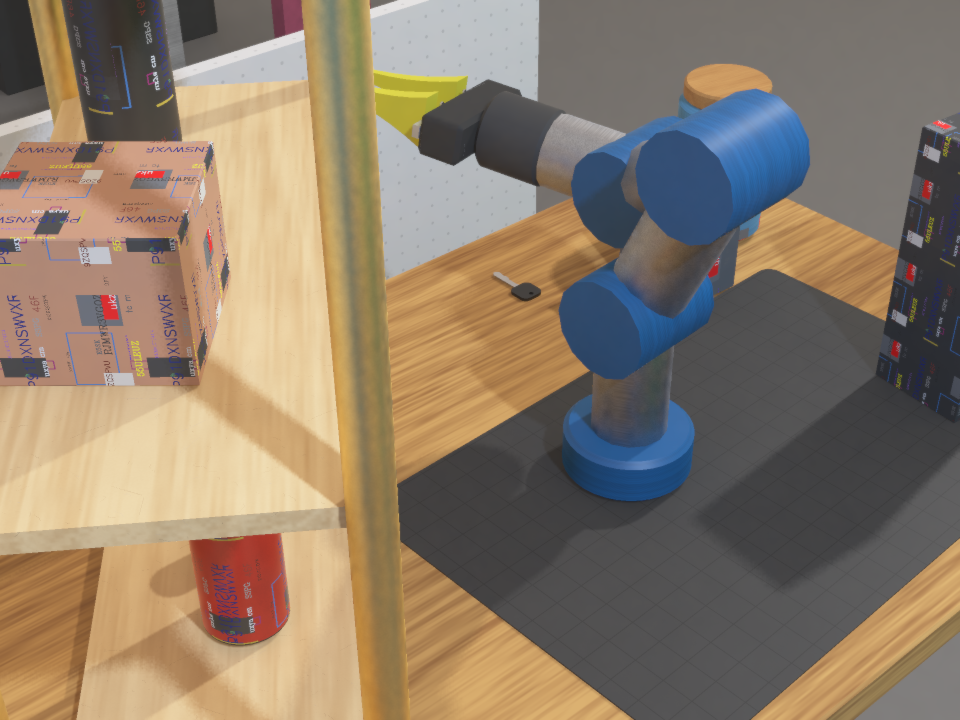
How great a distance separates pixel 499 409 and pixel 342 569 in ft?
0.680

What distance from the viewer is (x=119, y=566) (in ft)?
2.936

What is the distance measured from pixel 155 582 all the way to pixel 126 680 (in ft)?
0.264

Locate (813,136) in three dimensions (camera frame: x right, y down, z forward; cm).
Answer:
(80.6, -54.0, 339.3)

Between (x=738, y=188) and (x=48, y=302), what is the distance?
0.373 m

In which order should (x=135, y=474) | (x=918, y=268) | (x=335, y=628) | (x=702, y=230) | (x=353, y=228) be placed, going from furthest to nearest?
(x=918, y=268) → (x=335, y=628) → (x=702, y=230) → (x=135, y=474) → (x=353, y=228)

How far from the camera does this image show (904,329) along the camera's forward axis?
40.58 inches

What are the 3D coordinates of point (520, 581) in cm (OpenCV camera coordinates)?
(2.6, 14.1, 89.4)

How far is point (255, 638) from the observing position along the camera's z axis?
832 millimetres

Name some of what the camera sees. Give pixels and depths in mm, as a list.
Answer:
- key (520, 289): 1173 mm

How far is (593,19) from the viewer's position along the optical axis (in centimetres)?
400.9

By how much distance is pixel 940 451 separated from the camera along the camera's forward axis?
99.7 centimetres

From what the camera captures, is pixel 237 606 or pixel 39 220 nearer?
pixel 39 220

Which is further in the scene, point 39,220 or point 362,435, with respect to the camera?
point 39,220

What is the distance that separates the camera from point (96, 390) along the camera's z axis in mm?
627

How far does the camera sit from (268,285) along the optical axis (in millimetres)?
697

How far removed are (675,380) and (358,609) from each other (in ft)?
1.736

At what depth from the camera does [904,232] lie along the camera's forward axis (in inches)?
39.29
